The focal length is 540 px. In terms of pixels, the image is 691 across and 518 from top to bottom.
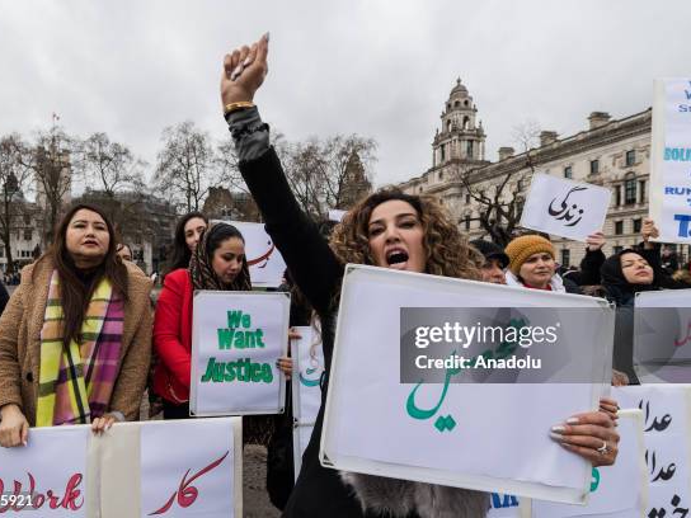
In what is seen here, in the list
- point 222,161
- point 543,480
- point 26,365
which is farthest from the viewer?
point 222,161

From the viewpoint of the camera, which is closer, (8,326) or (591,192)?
(8,326)

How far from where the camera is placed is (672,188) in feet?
11.7

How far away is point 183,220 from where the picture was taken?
4142 millimetres

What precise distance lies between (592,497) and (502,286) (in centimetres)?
175

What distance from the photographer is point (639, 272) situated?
3.57m

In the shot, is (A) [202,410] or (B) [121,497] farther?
(A) [202,410]

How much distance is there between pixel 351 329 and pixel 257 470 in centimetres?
365

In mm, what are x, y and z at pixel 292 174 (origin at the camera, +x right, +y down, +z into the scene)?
(-4205, -6727, 42929)

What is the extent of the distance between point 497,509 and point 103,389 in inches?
74.8

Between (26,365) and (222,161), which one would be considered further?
(222,161)

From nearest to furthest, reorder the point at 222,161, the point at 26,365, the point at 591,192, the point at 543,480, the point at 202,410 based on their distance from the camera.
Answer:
the point at 543,480 < the point at 26,365 < the point at 202,410 < the point at 591,192 < the point at 222,161

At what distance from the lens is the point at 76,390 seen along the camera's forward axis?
7.46 feet

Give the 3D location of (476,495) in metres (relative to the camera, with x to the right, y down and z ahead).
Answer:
(0.34, 0.62, 1.42)

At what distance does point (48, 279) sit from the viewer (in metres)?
2.36

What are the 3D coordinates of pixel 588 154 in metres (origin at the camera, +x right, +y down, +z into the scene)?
(25.10, -10.82, 56.55)

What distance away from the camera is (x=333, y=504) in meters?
1.39

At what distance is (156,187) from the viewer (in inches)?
1596

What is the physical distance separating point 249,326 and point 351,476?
1876 mm

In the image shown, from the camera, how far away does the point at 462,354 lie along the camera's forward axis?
52.7 inches

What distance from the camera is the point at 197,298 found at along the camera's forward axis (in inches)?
117

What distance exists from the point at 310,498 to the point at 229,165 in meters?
42.2

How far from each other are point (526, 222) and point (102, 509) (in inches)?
170
